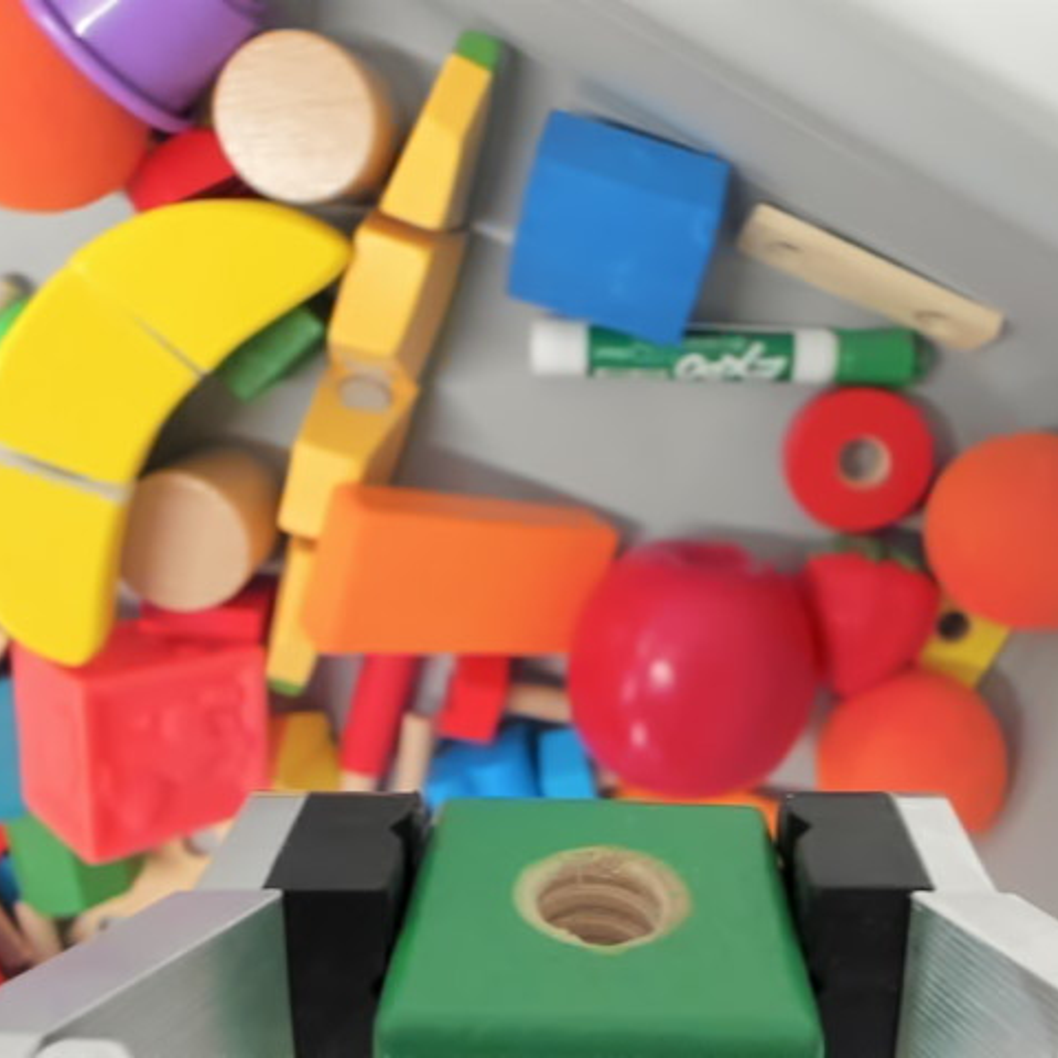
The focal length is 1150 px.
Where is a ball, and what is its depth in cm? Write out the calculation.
Pixel: (1032, 516)
Endpoints: (1031, 433), (1031, 629)
Size in pixels = 629 − 433 = 196 px
True size ≈ 5.6 cm
Distance = focal length × true size ÷ size in pixels = 1150 × 5.6 ÷ 196 = 32.9 cm
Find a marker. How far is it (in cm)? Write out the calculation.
Pixel: (567, 347)
Endpoints: (531, 348), (930, 358)
Size in pixels = √((930 − 531)² + (358 − 348)²) = 399 px
True size ≈ 12.0 cm
Distance = focal length × true size ÷ size in pixels = 1150 × 12.0 ÷ 399 = 34.6 cm
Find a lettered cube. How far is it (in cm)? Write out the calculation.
Pixel: (146, 737)
Endpoints: (20, 750), (266, 730)
Size in pixels = √((266 − 20)² + (750 − 730)²) = 247 px
True size ≈ 7.2 cm
Distance = focal length × true size ÷ size in pixels = 1150 × 7.2 ÷ 247 = 33.5 cm
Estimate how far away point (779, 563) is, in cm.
37.4
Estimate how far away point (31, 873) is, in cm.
36.7
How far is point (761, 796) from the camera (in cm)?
38.6
